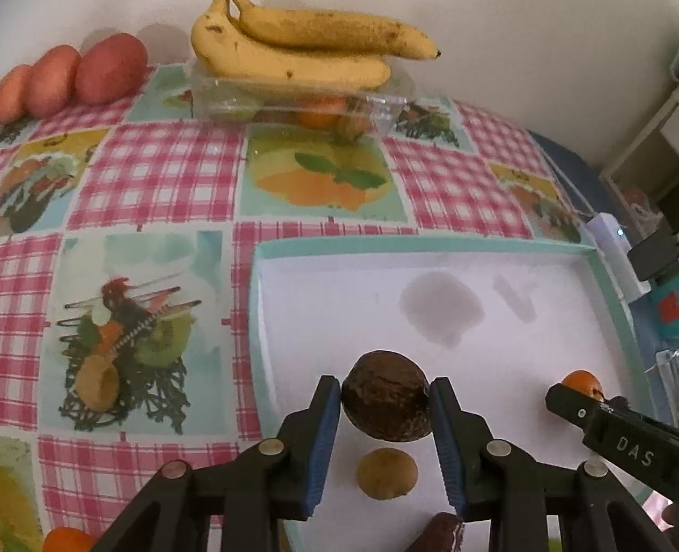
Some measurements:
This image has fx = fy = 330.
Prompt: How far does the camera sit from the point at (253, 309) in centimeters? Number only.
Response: 13.4

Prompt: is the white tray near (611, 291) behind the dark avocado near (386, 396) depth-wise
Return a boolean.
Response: true

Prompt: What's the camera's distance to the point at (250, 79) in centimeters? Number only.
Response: 18.5

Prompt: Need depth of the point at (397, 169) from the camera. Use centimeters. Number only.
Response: 24.7

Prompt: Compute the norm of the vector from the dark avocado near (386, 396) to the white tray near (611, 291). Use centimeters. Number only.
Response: 24.4

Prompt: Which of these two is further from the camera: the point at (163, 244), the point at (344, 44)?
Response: point at (344, 44)

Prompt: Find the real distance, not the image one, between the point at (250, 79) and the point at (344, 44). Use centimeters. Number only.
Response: 9.1

